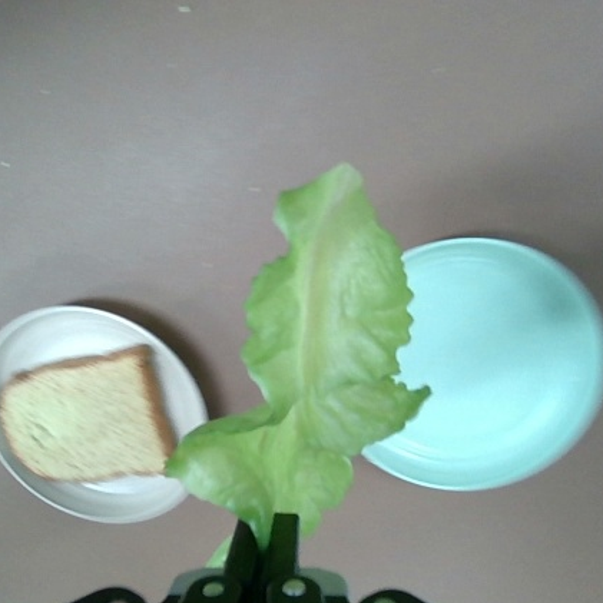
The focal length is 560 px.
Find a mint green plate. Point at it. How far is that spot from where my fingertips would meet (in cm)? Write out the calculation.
Where the fingertips would meet: pixel (270, 548), depth ≈ 16.4 cm
Mint green plate: pixel (509, 347), depth ≈ 41.4 cm
Forward = object depth − fingertip depth = 41.4 − 16.4 = 25.0 cm
Right of the fingertips ≈ 16.2 cm
Down from the fingertips ≈ -5.9 cm
Distance = √(forward² + right² + down²) = √(25.0² + 16.2² + (-5.9)²) = 30.4 cm
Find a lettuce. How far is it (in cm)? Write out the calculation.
Pixel: (327, 315)
Edge pixels: (254, 532), (382, 227)
Span in the image = √((382 − 254)² + (532 − 227)²) = 331 px
Real span ≈ 8.7 cm
Distance = focal length × real span ÷ span in the image = 560 × 8.7 ÷ 331 = 14.7 cm
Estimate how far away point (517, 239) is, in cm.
39.4
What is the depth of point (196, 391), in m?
0.440
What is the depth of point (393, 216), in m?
0.400
